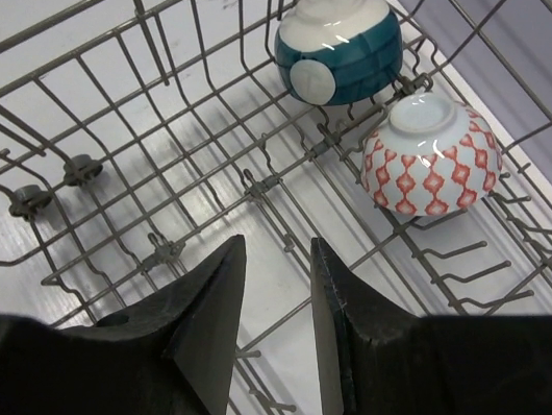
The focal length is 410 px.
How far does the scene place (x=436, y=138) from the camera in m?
0.303

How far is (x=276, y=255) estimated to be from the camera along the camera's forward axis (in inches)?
15.92

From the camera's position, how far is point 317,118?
16.67 inches

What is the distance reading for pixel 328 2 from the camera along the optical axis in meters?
0.326

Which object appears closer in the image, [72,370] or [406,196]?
[72,370]

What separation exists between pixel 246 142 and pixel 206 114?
0.053 metres

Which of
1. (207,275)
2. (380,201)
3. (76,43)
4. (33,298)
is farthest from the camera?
(76,43)

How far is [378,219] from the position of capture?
41.1 cm

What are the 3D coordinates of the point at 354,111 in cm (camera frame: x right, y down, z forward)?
(7.9, -9.7, 40.8)

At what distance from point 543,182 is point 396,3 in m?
0.265

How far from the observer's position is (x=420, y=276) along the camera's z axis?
0.398 meters

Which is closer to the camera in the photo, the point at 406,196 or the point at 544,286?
the point at 406,196

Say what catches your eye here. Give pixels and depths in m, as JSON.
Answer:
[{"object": "teal bowl", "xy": [340, 46], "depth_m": 0.312}, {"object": "red-and-white patterned bowl", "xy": [428, 166], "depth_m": 0.303}]

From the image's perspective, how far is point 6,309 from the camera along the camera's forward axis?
376 mm

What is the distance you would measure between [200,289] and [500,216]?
404mm

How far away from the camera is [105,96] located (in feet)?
1.068

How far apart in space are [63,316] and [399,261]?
0.318 meters

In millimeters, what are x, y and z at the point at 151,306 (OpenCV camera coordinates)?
(-26, 20, 87)
